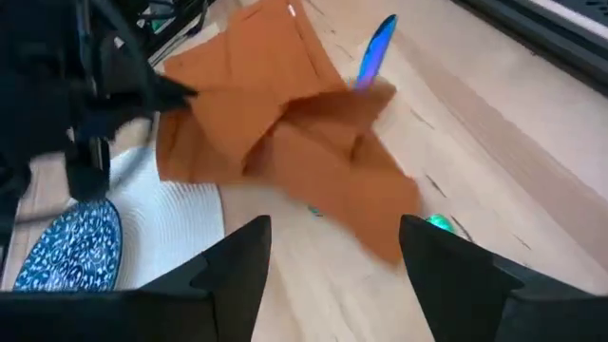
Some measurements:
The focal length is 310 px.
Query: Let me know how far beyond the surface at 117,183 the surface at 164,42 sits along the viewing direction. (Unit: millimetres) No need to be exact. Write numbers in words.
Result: one hundred ten millimetres
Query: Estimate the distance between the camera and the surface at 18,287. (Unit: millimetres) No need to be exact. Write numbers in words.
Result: four hundred nine millimetres
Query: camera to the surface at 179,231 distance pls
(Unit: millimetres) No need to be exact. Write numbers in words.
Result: three hundred thirty-eight millimetres
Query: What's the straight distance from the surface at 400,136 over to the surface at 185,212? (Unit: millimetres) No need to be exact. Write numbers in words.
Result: two hundred forty-three millimetres
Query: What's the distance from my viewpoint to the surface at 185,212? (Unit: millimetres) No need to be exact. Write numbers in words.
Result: three hundred forty-four millimetres
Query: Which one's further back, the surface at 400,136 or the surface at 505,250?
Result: the surface at 400,136
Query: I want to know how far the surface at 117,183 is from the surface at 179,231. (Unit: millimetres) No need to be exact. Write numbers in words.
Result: one hundred sixty-eight millimetres
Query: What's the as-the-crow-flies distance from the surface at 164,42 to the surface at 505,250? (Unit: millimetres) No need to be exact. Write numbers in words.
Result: five hundred eighty-nine millimetres
